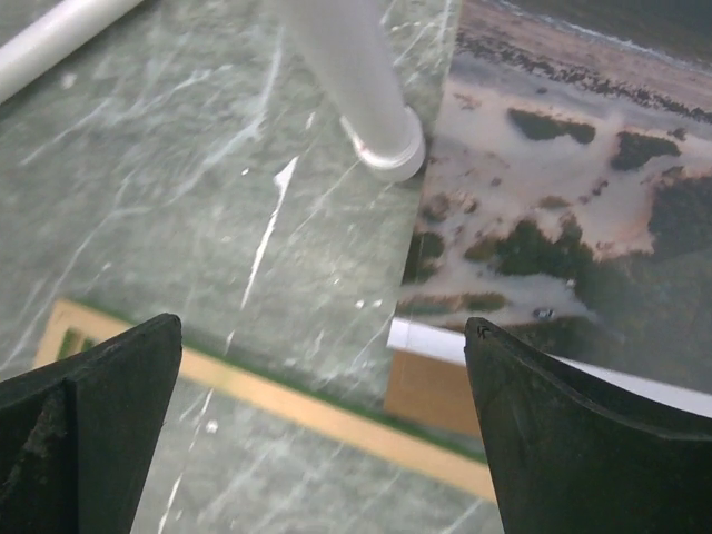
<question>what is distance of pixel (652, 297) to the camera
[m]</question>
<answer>Around 0.258 m</answer>
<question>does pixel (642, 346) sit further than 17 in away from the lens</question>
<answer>No</answer>
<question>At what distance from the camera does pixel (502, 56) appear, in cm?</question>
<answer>Around 27.6 cm</answer>
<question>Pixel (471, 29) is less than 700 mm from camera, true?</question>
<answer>Yes</answer>
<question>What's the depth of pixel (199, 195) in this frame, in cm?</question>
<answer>Around 30.9 cm</answer>
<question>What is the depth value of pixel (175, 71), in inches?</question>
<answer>Around 12.4 in</answer>
